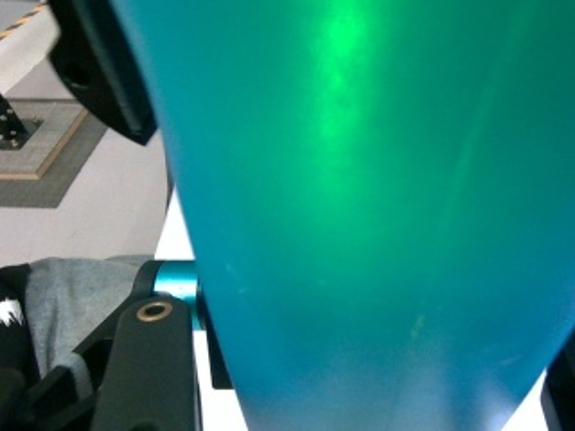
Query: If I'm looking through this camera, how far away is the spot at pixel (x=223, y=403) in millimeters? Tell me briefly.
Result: The spot at pixel (x=223, y=403) sits about 183 mm away.
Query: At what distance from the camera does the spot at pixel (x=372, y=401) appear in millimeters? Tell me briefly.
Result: Roughly 68 mm.
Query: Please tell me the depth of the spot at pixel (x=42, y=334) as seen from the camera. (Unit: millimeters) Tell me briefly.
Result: Close to 313 mm.
